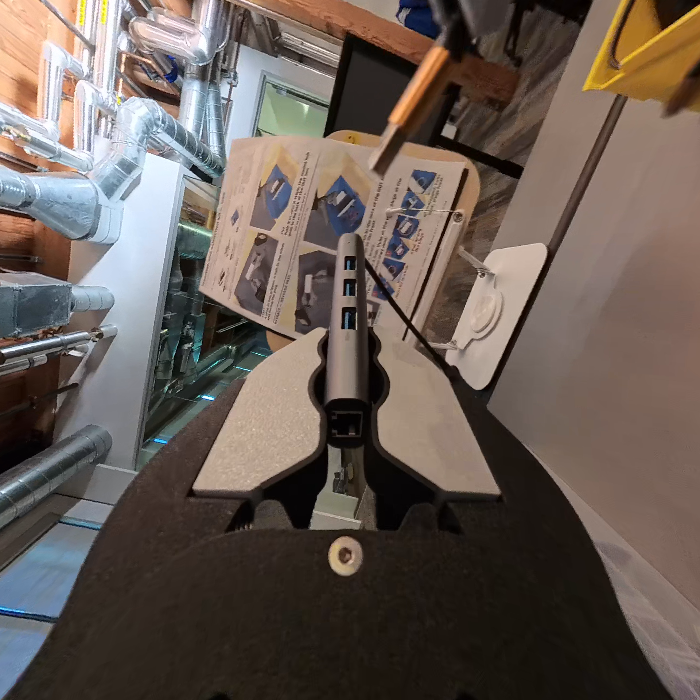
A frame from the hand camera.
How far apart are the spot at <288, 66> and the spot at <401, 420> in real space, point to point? That's roughly 464 cm.
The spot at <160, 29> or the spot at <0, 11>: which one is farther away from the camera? The more distant is the spot at <160, 29>.
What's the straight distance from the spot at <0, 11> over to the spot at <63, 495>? Around 372 cm, point to point.
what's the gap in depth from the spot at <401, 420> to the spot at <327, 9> My estimate is 208 cm.
